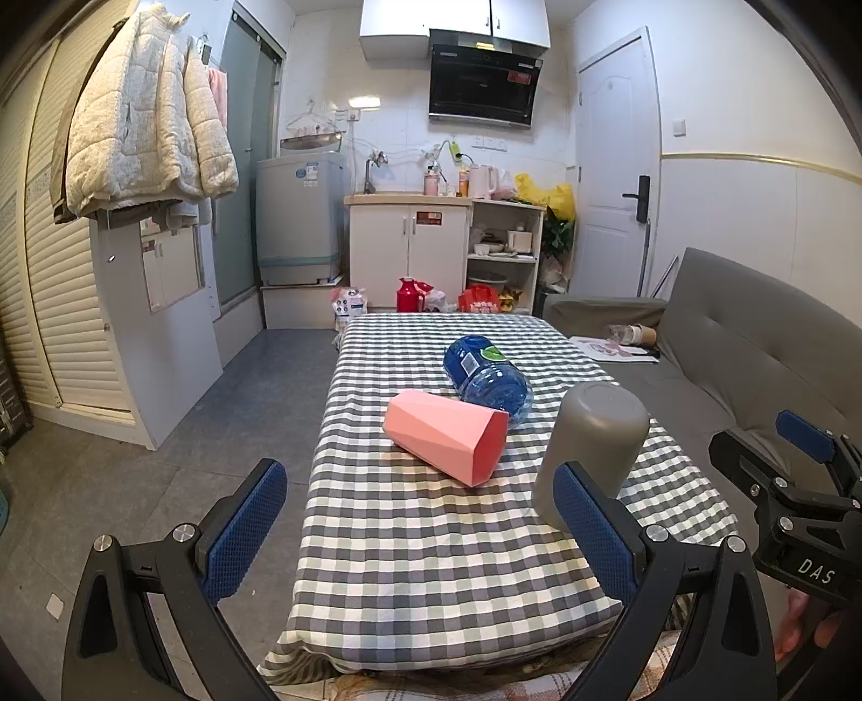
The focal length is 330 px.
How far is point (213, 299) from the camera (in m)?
1.375
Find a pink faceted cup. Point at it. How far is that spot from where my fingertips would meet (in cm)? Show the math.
Where the fingertips would meet: pixel (418, 455), depth ≈ 13.1 cm
Pink faceted cup: pixel (447, 437), depth ≈ 24.6 cm
Forward = object depth − fingertip depth = 24.6 − 13.1 = 11.5 cm
Right of the fingertips ≈ 2.2 cm
Down from the fingertips ≈ 1.7 cm
Straight-line distance = √(forward² + right² + down²) = √(11.5² + 2.2² + 1.7²) = 11.8 cm
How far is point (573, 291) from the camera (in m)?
2.140
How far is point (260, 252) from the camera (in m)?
1.776
